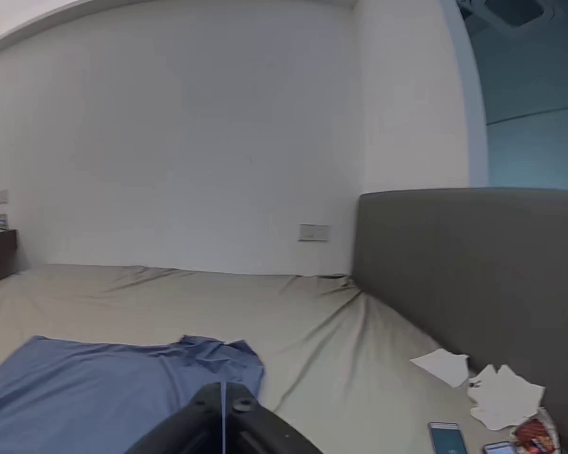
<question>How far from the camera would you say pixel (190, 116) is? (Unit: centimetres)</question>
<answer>141.1 centimetres</answer>
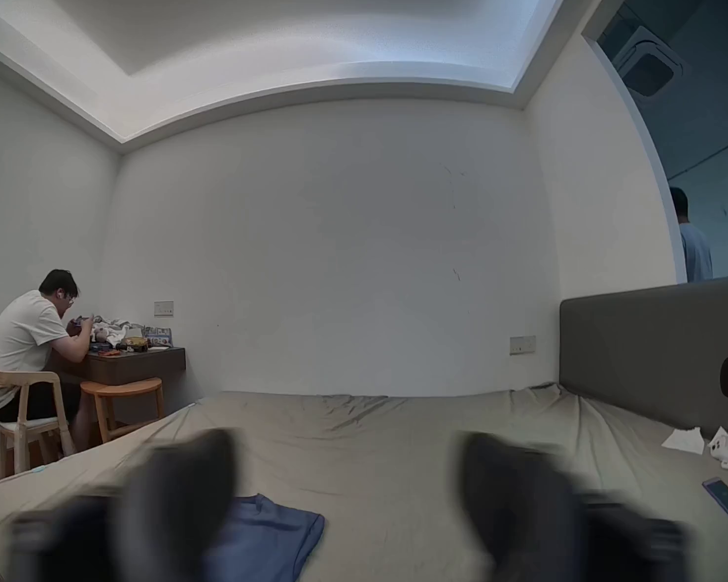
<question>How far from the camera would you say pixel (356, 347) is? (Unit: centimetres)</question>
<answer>144.7 centimetres</answer>
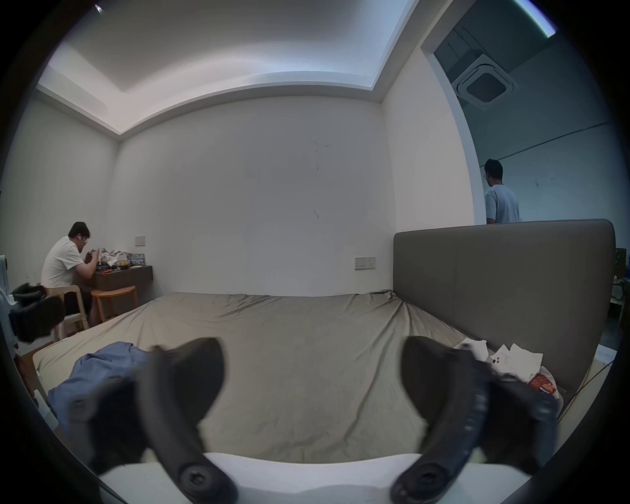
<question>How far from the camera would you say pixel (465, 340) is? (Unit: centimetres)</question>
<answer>58.2 centimetres</answer>
